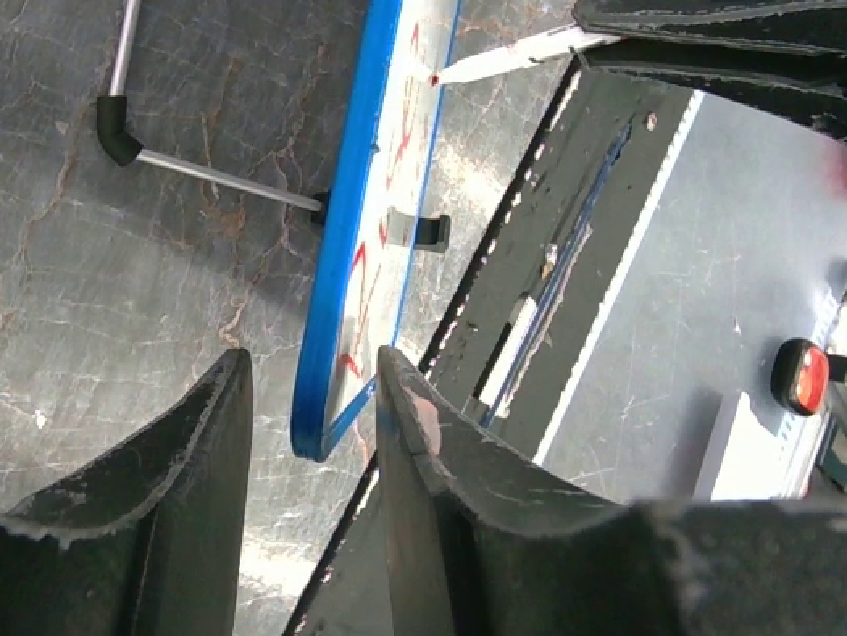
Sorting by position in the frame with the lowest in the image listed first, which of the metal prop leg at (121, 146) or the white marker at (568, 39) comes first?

The metal prop leg.

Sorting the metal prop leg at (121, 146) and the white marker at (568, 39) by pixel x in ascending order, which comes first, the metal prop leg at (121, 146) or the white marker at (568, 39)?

The metal prop leg.

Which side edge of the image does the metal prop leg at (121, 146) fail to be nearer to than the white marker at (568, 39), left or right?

Right.

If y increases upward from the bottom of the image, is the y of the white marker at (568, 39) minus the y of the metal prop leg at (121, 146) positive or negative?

Positive.

